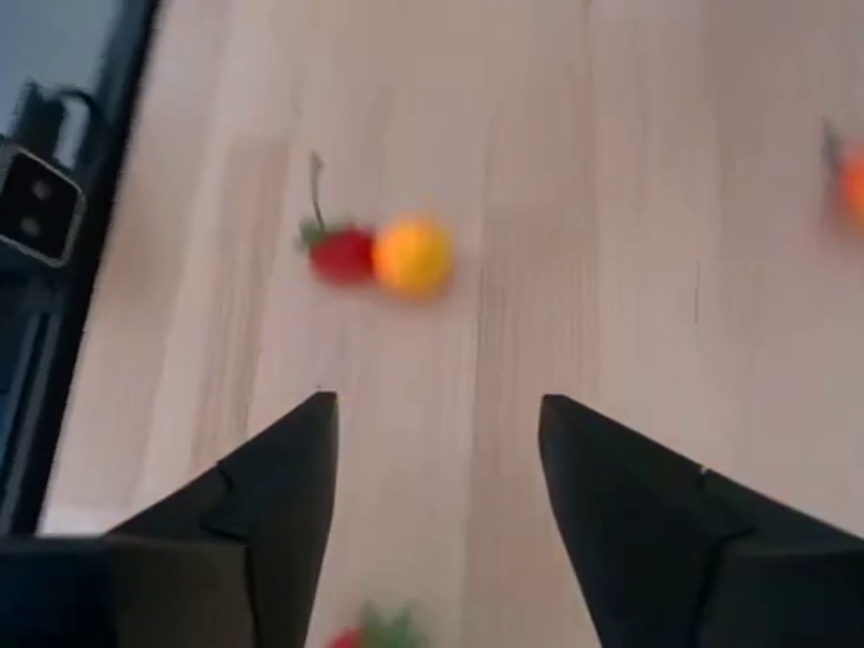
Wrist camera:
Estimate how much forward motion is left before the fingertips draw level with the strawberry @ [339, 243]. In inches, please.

5.6

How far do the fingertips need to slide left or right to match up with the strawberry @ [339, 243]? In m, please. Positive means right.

-0.032

